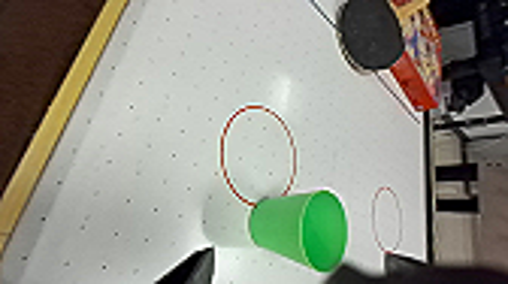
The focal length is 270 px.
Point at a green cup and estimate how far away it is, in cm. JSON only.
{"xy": [297, 231], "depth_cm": 24.2}
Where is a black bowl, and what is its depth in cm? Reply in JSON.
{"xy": [370, 34], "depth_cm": 50.4}
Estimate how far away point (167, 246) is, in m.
0.24
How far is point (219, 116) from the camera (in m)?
0.30
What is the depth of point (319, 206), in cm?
30.3
